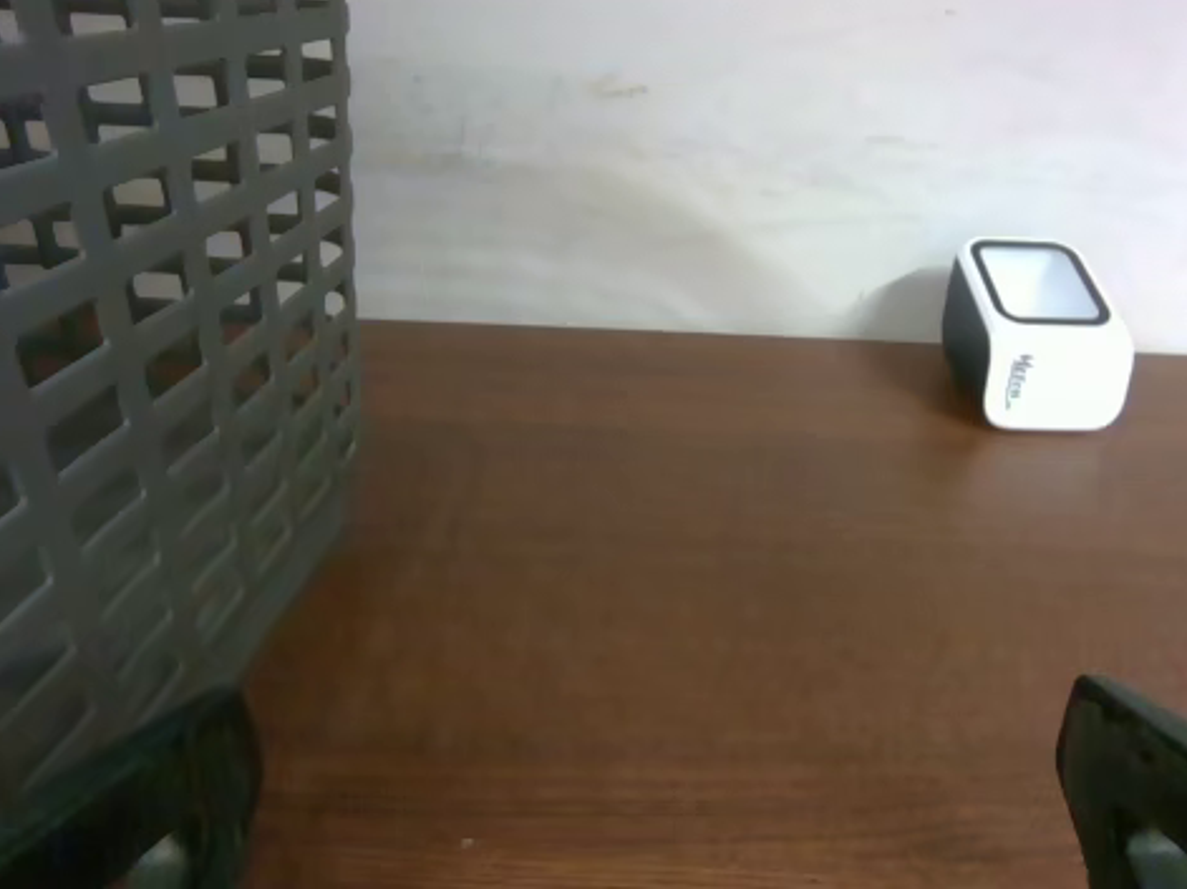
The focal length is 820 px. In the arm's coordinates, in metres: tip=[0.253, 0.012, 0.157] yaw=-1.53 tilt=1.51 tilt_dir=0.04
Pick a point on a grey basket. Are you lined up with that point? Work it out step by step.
Grey basket: pixel (112, 381)
Where the gripper would land, going straight down: below the picture
Gap right in the picture ≈ -0.137 m
Gap up in the picture ≈ 0.117 m
Picture right, in the arm's axes = (cos(yaw), sin(yaw)) = (cos(-1.53), sin(-1.53)) = (0.041, -0.999)
Picture up, in the arm's axes = (-sin(yaw), cos(yaw)) = (0.999, 0.041)
Move = gap right · picture right + gap up · picture up = -0.137 · (0.041, -0.999) + 0.117 · (0.999, 0.041) = (0.111, 0.142) m
New position = tip + move = (0.253, 0.012) + (0.111, 0.142) = (0.364, 0.154) m
Length of the move = √(0.111² + 0.142²) = 0.180 m
Lined up (within 0.02 m)? 0.180 ≥ 0.02, so no
